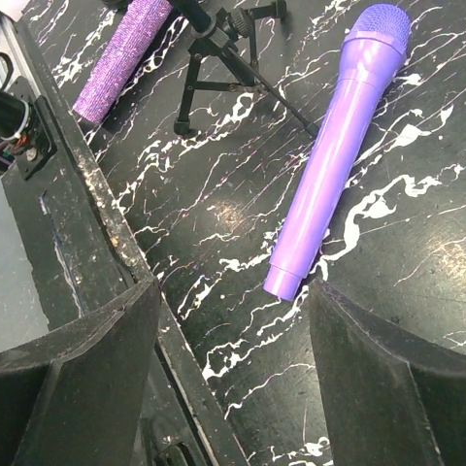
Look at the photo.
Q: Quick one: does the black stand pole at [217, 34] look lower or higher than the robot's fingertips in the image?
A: In the image, the black stand pole at [217, 34] appears higher than the robot's fingertips.
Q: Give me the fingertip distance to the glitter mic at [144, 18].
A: It's 41.7 cm.
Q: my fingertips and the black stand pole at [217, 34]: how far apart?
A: Around 22.0 cm to the black stand pole at [217, 34].
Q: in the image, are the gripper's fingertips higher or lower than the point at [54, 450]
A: The gripper's fingertips are higher in the image.
